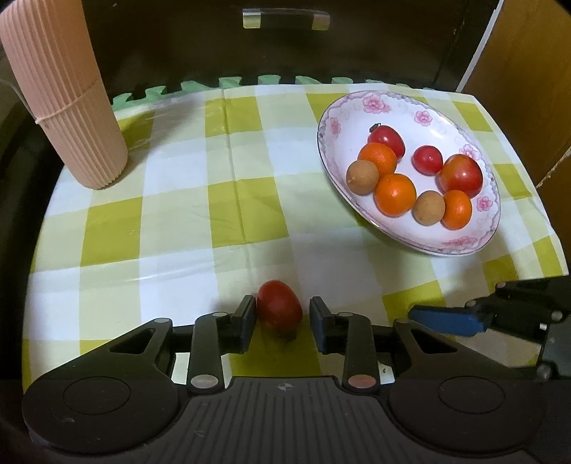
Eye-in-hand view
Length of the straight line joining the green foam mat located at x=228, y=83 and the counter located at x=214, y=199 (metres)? Approximately 0.164 m.
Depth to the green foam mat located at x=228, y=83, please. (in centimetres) Maybe 26.6 cm.
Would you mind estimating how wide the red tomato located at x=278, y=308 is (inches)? About 1.3 in.
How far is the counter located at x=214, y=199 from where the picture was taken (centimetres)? I'd say 20.2 cm.
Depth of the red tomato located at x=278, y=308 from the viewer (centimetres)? 14.4 cm, roughly.
